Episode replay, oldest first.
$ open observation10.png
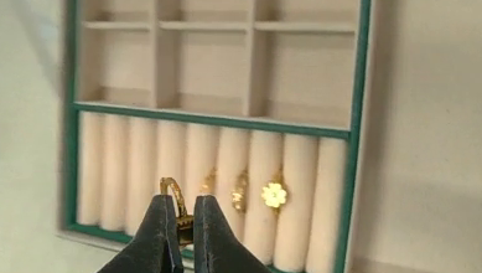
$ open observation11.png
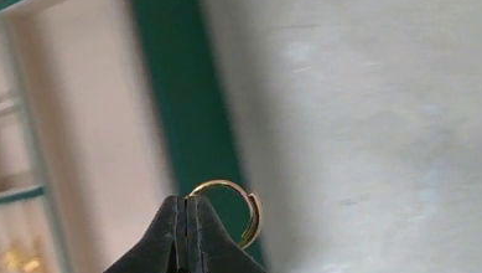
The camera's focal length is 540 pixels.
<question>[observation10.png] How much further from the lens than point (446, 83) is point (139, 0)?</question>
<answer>52 millimetres</answer>
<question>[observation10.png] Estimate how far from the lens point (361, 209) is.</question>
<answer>235 millimetres</answer>
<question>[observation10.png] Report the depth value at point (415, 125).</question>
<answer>231 millimetres</answer>
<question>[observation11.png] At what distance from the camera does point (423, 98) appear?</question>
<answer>222 millimetres</answer>
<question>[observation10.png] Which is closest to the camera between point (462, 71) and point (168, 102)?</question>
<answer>Point (462, 71)</answer>
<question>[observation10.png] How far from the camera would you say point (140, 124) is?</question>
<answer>267 millimetres</answer>
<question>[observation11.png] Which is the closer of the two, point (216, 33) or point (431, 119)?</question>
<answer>Point (431, 119)</answer>
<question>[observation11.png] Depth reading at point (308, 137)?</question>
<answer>244 millimetres</answer>
